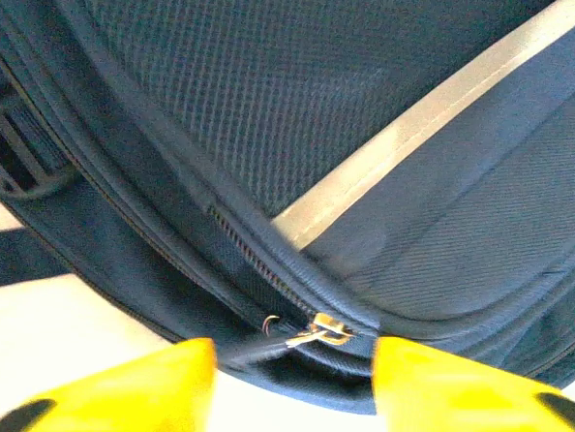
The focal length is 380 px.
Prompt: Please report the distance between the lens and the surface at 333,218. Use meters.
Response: Approximately 0.090 m.

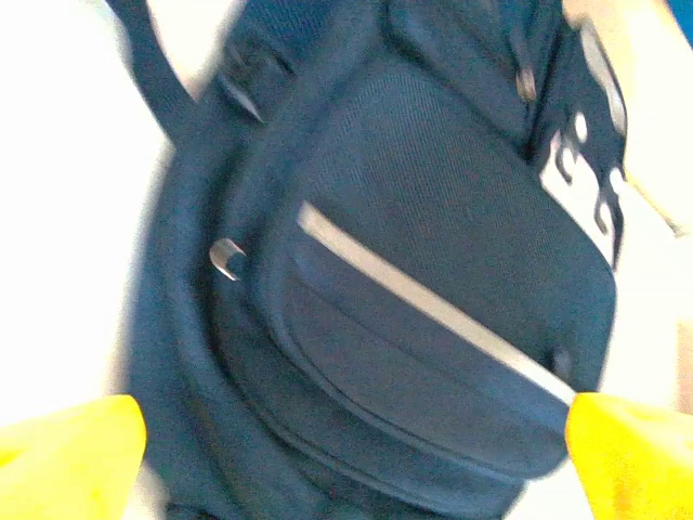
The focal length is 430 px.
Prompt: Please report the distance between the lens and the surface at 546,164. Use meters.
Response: Approximately 0.268 m.

